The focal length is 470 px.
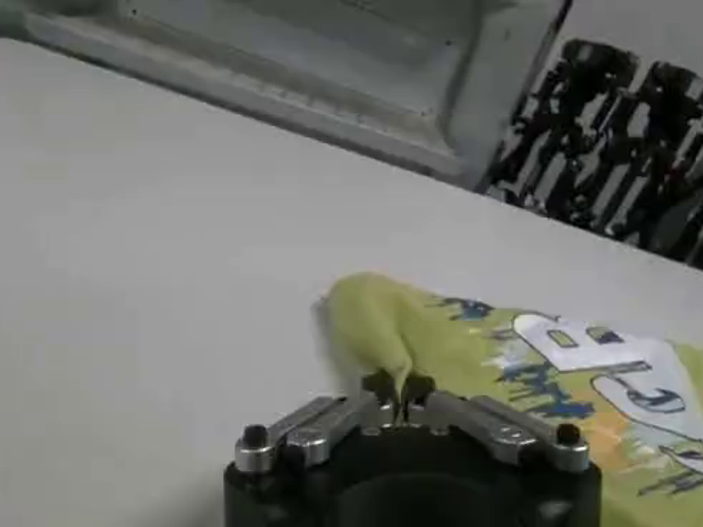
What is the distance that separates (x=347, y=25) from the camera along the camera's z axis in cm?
124.1

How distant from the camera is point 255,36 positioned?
48.40 inches

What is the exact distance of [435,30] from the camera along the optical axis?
4.107 feet

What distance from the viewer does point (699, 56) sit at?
1.493 metres

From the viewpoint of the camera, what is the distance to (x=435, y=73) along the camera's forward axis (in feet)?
4.263

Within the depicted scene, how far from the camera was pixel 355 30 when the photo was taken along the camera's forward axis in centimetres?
124.8

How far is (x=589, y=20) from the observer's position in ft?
4.640
